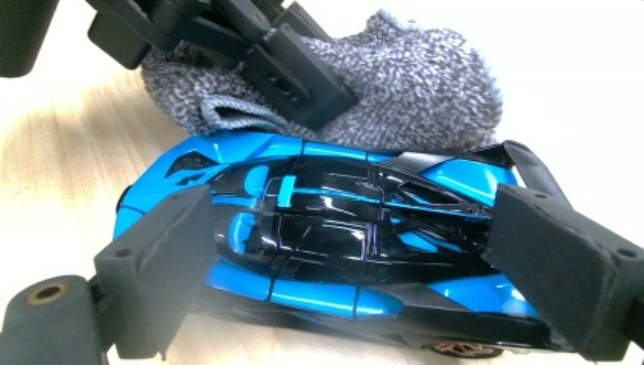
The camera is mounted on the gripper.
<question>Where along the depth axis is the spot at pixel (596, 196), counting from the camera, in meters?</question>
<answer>0.145 meters</answer>
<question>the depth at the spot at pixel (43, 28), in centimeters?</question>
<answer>13.3 centimeters</answer>
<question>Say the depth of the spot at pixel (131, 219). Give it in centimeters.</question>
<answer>9.7 centimeters</answer>
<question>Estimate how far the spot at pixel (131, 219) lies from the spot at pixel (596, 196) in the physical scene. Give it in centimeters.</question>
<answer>18.5 centimeters</answer>
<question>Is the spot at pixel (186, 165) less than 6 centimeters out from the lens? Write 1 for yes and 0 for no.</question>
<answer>0</answer>
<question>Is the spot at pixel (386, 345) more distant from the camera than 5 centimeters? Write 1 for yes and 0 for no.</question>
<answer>1</answer>
